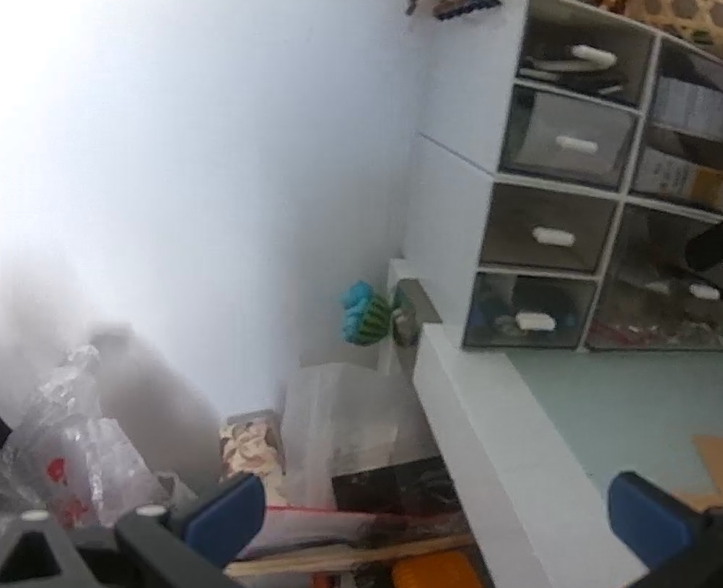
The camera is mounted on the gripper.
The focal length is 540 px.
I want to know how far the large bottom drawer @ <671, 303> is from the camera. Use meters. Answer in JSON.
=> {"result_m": 0.286}
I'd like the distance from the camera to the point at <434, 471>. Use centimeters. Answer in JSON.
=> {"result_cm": 36.0}
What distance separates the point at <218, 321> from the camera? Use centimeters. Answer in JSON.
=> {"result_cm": 42.2}
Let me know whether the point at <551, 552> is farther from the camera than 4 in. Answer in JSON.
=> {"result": true}
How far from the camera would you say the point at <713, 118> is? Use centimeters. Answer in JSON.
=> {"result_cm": 24.2}
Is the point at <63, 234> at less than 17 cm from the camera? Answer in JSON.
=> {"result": false}
